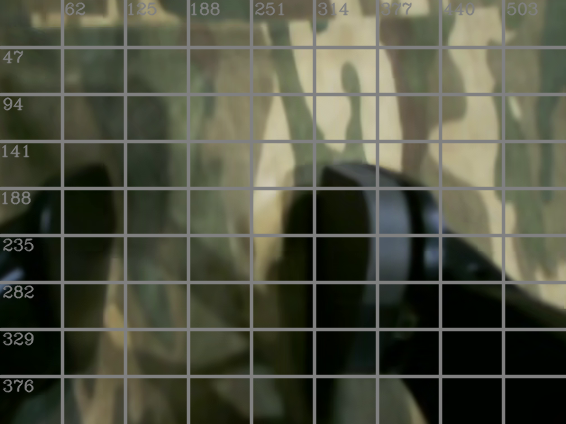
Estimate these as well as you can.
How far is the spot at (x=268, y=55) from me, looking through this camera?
about 131 mm
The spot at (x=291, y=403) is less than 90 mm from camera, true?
no
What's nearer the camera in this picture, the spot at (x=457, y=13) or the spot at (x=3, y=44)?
the spot at (x=3, y=44)
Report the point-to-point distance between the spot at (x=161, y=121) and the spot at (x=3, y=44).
about 46 mm
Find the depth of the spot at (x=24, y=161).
about 117 mm
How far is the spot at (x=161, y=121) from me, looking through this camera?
about 120 mm
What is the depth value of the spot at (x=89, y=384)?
about 109 mm
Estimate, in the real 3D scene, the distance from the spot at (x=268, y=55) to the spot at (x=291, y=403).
about 88 mm
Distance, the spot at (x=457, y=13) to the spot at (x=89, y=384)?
about 137 mm
